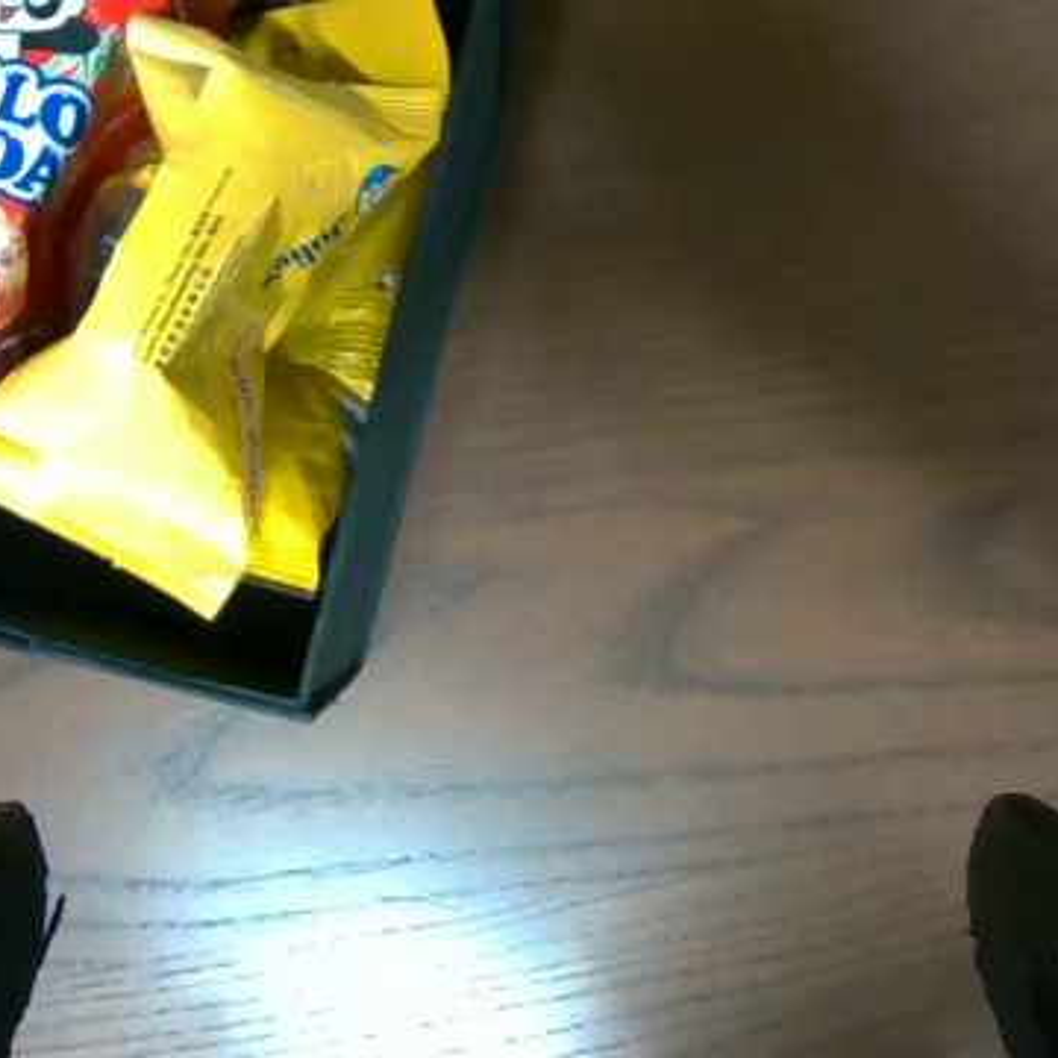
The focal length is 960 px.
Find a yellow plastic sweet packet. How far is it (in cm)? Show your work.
Position in the image: (110, 442)
Opposite edges: (71, 537), (294, 77)
Apparent size = √((294 - 71)² + (537 - 77)²) = 511 px
True size ≈ 10.3 cm
Distance = focal length · true size / apparent size = 960 · 10.3 / 511 = 19.4 cm
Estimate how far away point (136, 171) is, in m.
0.200
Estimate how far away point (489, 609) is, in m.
0.282
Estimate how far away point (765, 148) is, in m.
0.286
